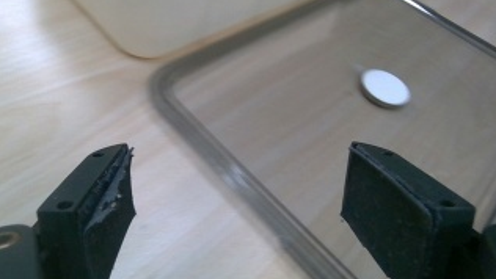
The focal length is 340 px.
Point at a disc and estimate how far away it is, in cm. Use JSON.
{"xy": [385, 88], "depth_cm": 25.4}
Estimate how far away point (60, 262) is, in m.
0.068
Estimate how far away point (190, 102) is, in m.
0.217
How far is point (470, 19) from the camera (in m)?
0.347
